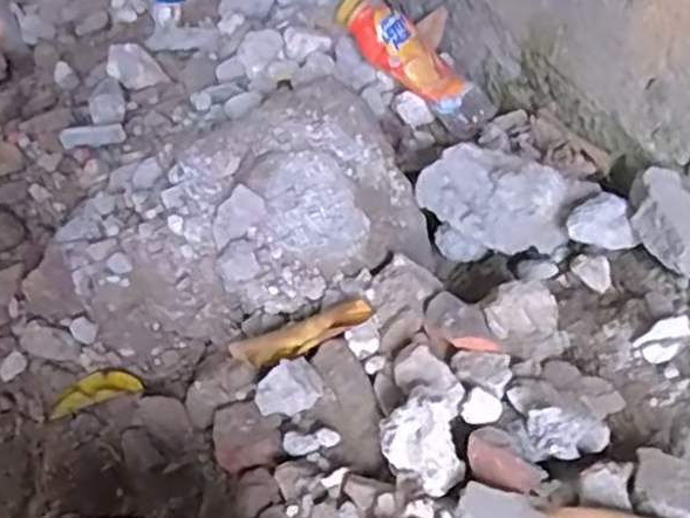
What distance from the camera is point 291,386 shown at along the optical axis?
0.566 metres

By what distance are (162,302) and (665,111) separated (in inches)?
17.78

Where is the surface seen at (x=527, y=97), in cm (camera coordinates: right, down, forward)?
(18.1, -15.9, 78.1)

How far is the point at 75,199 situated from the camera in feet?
2.444

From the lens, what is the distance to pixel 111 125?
778 mm

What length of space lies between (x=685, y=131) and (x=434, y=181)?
0.208m

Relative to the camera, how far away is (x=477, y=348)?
22.26 inches

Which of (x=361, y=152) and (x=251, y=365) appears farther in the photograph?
(x=361, y=152)

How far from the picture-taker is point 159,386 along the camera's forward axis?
2.251ft

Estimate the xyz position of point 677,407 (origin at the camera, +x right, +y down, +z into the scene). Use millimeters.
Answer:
(235, 105, 562)

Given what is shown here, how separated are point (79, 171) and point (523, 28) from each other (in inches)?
17.62

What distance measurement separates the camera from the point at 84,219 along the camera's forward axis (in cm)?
70.2

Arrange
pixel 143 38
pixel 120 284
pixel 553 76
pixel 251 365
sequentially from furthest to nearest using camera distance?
1. pixel 143 38
2. pixel 553 76
3. pixel 120 284
4. pixel 251 365

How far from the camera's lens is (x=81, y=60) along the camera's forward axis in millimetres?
882

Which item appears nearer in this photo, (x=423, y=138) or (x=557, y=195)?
(x=557, y=195)

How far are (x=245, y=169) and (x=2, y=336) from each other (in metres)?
0.263

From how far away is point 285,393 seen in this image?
56.5 cm

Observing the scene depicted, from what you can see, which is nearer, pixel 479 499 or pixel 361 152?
pixel 479 499

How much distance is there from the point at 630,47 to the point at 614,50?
18 millimetres

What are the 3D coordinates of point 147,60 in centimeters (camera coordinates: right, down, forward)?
(-21.8, -21.8, 85.3)

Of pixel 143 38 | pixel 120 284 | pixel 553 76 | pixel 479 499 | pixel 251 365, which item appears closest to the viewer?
pixel 479 499

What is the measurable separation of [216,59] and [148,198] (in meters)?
0.233

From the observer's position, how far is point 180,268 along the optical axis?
0.652 meters
